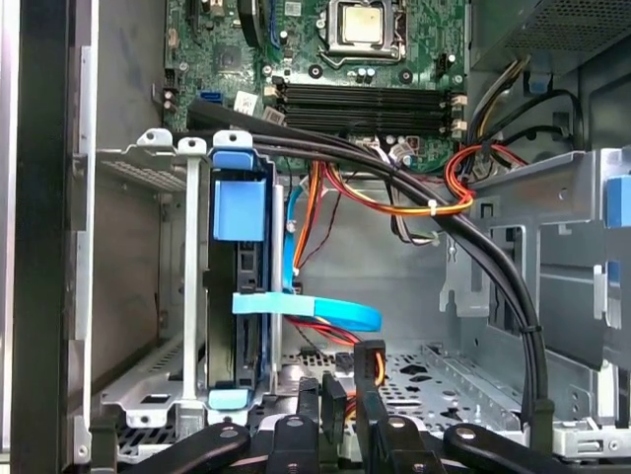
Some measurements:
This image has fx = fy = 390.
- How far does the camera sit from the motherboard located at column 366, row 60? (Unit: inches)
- 12.6 inches.
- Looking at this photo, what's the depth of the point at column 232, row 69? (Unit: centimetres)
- 31.4 centimetres or so.
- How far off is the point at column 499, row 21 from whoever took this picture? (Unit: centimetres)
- Close to 29.1 centimetres.
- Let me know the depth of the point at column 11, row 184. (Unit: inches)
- Its depth is about 12.6 inches.
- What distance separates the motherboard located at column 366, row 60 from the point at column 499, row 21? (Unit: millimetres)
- About 103 millimetres.
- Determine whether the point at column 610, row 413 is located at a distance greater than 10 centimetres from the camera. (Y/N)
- Y.
